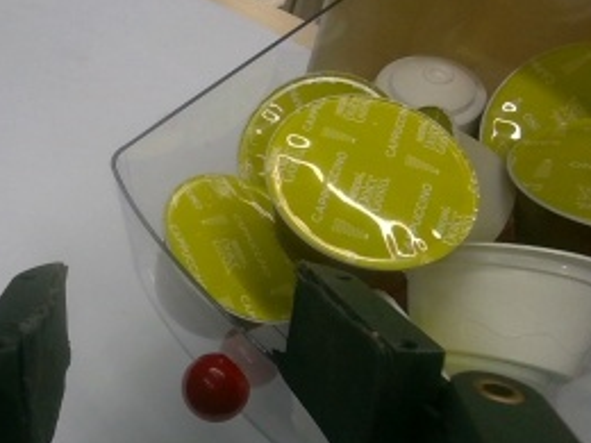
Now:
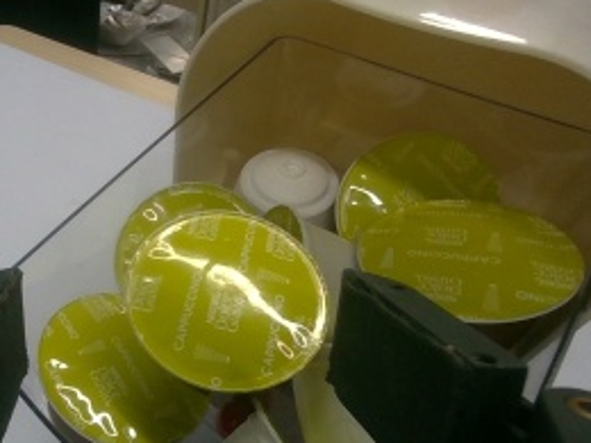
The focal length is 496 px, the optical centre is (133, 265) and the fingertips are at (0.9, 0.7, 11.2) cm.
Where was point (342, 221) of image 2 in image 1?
[488, 133]
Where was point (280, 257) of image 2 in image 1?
[431, 148]
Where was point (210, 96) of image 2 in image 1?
out of view
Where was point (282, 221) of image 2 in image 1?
[434, 116]
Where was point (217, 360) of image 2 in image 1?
[355, 235]
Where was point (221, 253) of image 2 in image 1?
[369, 136]
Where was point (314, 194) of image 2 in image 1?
[461, 103]
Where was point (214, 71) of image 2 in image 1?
out of view
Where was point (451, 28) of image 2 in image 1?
out of view
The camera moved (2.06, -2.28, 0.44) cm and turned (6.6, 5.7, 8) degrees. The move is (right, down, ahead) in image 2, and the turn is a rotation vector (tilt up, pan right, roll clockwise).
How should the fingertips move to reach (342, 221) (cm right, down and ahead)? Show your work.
Same point in image 1: (488, 133)
Lens distortion: small
Without the rotation = (488, 133) rotated by (-6.6, -5.7, -8) degrees = (394, 158)
Parallax in y = 158 - 221 = -63 px
Pixels from centre = 158 - 265 = -107 px
Depth = (focal length * move down - pixels from centre * move ahead) / parallax = (496 * (-2.28) - (-107) * 0.44) / (-63) = (-1130.88 - (-47.08)) / (-63) = -1083.8 / (-63) = 17.2 cm
Right of the camera = (x - centre x) * depth / focal length = (342 - 133) * 17.2 / 496 = 7.2 cm
Down from the camera = (y - centre y) * depth / focal length = (221 - 265) * 17.2 / 496 = -1.5 cm
From the fingertips = (right, down, depth) - fingertips = (7.2, -1.5, 17.2) - (0.9, 0.7, 11.2) = (6.3, -2.2, 6.0) cm
Between the fingers? no
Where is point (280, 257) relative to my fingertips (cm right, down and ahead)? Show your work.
Same point in image 1: (431, 148)
Lens distortion: small
Without the rotation = (431, 148) rotated by (-6.6, -5.7, -8) degrees = (348, 177)
Parallax in y = 177 - 257 = -80 px
Pixels from centre = 177 - 265 = -88 px
Depth = (focal length * move down - pixels from centre * move ahead) / parallax = (496 * (-2.28) - (-88) * 0.44) / (-80) = (-1130.88 - (-38.72)) / (-80) = -1092.16 / (-80) = 13.7 cm
Right of the camera = (x - centre x) * depth / focal length = (280 - 133) * 13.7 / 496 = 4.1 cm
Down from the camera = (y - centre y) * depth / focal length = (257 - 265) * 13.7 / 496 = -0.2 cm
From the fingertips = (right, down, depth) - fingertips = (4.1, -0.2, 13.7) - (0.9, 0.7, 11.2) = (3.2, -0.9, 2.5) cm
Between the fingers? no
